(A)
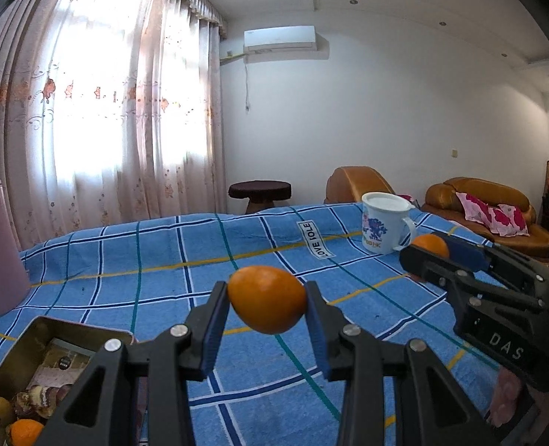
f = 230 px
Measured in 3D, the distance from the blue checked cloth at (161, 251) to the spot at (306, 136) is 2.31 m.
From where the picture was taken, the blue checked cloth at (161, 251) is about 0.35 m away.
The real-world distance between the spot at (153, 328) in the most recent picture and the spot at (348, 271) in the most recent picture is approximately 0.29 m.
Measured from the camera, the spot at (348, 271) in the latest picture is 0.34 m away.
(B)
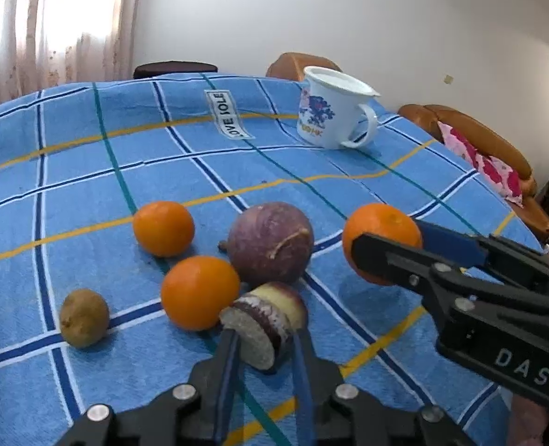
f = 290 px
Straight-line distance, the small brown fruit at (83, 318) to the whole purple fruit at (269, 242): 0.10 m.
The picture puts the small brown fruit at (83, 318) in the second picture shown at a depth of 0.10 m.
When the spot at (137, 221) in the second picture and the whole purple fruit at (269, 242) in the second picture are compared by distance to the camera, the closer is the whole purple fruit at (269, 242) in the second picture.
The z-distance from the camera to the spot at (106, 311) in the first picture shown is 0.22 m.
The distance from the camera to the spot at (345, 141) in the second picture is 0.37 m.
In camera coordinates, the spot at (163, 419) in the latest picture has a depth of 0.06 m.
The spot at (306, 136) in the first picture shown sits 2.36 m from the camera.
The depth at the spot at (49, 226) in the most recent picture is 0.16 m.
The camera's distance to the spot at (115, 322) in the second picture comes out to 0.12 m.
